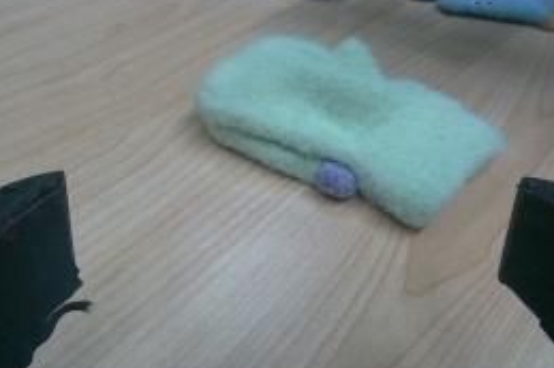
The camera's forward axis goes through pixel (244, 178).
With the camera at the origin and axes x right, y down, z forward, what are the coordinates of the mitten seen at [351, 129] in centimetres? 4.1, -1.9, 17.6
